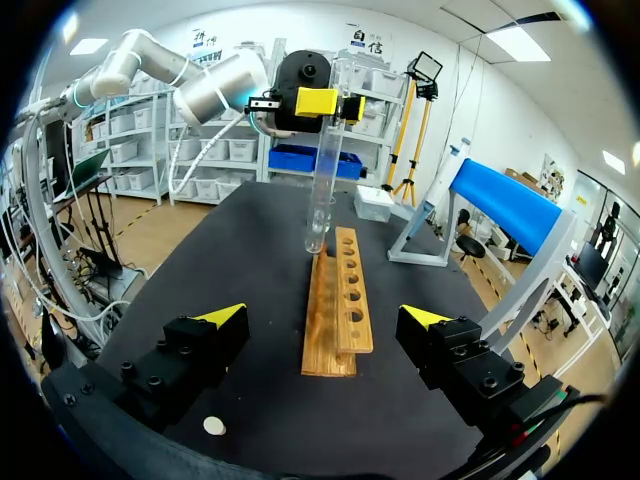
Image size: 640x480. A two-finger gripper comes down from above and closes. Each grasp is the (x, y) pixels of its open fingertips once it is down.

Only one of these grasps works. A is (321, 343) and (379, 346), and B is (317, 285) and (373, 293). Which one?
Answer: B

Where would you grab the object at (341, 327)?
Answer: [[322, 284], [365, 281]]

